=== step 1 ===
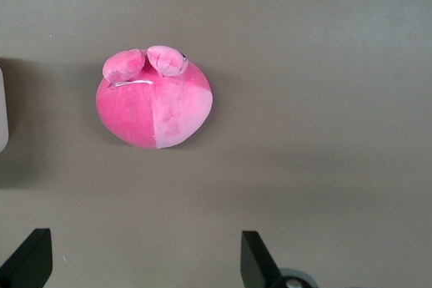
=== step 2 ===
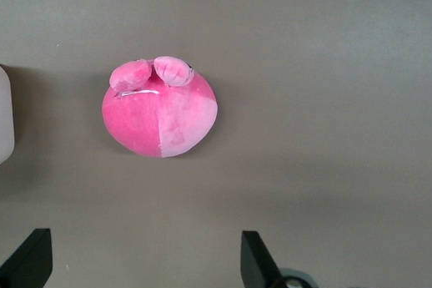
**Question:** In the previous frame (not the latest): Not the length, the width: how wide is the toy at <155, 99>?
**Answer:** approx. 18.7 cm

